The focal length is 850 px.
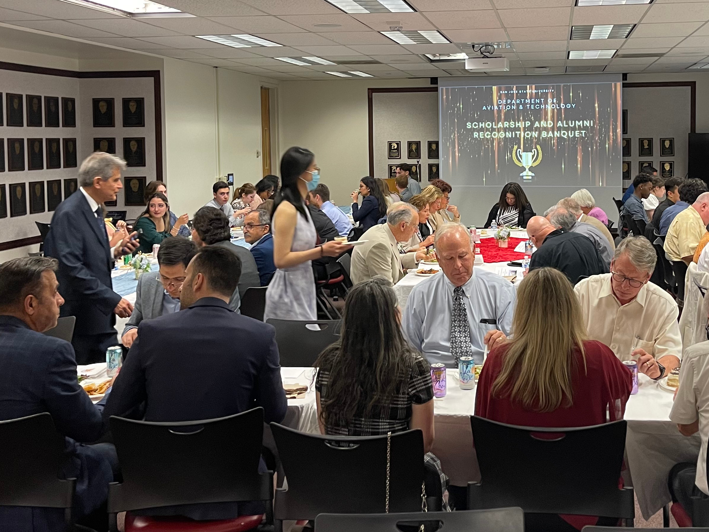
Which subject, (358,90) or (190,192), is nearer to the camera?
(190,192)

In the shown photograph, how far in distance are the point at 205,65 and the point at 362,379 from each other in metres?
11.2

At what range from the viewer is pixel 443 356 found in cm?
412

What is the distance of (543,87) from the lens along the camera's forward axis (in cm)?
1510

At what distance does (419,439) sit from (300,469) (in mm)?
396

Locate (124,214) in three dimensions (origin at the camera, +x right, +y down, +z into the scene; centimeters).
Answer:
(-334, -75, 1287)

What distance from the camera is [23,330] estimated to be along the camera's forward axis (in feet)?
9.35

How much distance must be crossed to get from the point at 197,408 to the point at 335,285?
5131 mm

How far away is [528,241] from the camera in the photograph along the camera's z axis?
8.16m

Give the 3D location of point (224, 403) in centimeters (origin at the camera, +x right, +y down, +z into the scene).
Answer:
(-43, 46, 291)

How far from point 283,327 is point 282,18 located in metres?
4.59

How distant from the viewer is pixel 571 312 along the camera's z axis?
278cm

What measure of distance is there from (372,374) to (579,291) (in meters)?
1.69

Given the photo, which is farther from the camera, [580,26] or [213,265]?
[580,26]

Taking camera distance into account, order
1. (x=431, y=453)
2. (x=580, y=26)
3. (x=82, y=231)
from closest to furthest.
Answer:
(x=431, y=453)
(x=82, y=231)
(x=580, y=26)

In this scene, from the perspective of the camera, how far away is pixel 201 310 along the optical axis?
9.64 ft

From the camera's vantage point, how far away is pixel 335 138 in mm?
16966

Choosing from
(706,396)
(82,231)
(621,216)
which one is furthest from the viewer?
(621,216)

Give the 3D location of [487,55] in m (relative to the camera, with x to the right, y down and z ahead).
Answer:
(1.71, -2.70, 10.73)

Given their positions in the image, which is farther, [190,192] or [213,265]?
[190,192]

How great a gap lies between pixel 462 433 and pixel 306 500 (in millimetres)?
708

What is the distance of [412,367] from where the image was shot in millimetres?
2811

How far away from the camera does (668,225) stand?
9.11 m
